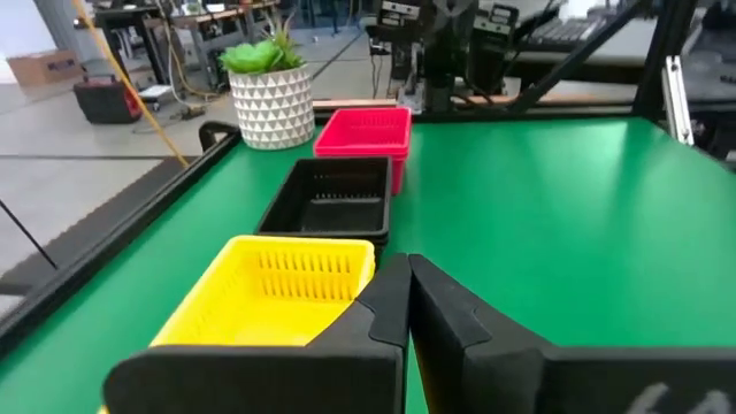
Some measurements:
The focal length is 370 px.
Looking at the spot at pixel 344,262 and the spot at pixel 573,152, the one further back is the spot at pixel 573,152.
Looking at the spot at pixel 292,79 and the spot at pixel 712,271, the one further back is the spot at pixel 292,79.
Looking at the spot at pixel 490,245 and the spot at pixel 706,151, the one further back is the spot at pixel 706,151.
The spot at pixel 665,269 sits 13.1 inches from the camera.
The spot at pixel 573,152 lies at a distance from the spot at pixel 706,151 of about 13.3 inches.
